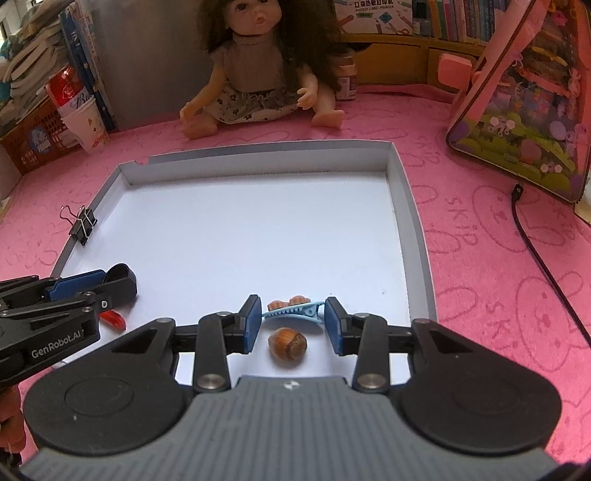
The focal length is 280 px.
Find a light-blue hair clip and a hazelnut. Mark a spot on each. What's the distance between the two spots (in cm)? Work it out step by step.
Light-blue hair clip: at (293, 310), depth: about 16.5 cm
Hazelnut: at (287, 347), depth: about 14.9 cm
Offset across the image: about 1.8 cm
Depth offset = 16.5 - 14.9 = 1.6 cm
Total distance = sqrt(offset across the image^2 + depth offset^2) = sqrt(1.8^2 + 1.6^2) = 2.4 cm
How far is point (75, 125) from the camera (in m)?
0.348
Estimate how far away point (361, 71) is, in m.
0.355
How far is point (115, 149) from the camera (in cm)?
38.4
